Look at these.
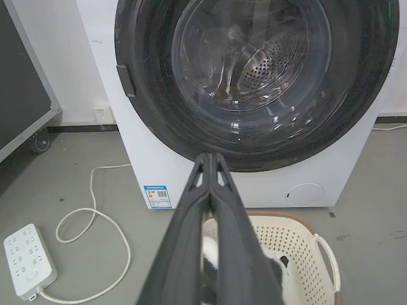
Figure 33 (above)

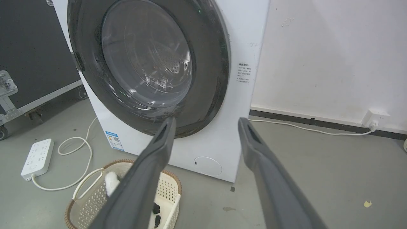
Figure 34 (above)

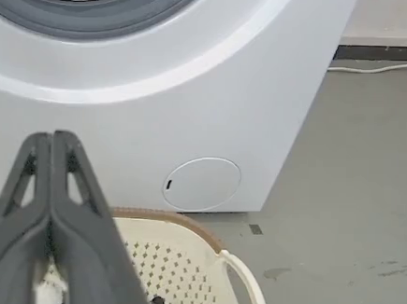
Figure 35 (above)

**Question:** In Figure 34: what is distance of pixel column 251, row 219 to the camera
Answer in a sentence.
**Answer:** The distance from the camera to pixel column 251, row 219 is 0.532 m.

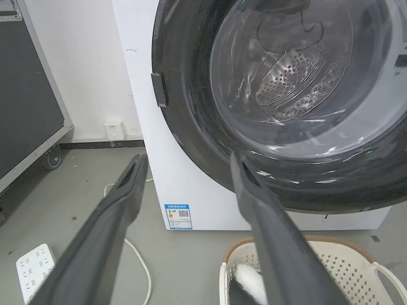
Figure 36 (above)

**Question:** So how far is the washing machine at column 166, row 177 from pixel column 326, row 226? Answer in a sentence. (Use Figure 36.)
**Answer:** The vector from the washing machine at column 166, row 177 to pixel column 326, row 226 has a length of 0.465 m.

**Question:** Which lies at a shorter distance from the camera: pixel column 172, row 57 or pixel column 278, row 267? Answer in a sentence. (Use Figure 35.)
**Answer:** Pixel column 172, row 57 and pixel column 278, row 267 differ in depth, and the closer of them is pixel column 172, row 57.

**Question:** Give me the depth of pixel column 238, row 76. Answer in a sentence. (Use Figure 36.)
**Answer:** Judging by eye, pixel column 238, row 76 is 0.412 m from the camera.

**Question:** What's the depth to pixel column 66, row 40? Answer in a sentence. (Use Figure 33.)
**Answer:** The picture puts pixel column 66, row 40 at a depth of 0.912 m.

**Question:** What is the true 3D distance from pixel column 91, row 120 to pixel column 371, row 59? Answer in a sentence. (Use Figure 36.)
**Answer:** The distance from pixel column 91, row 120 to pixel column 371, row 59 is 1.134 m.

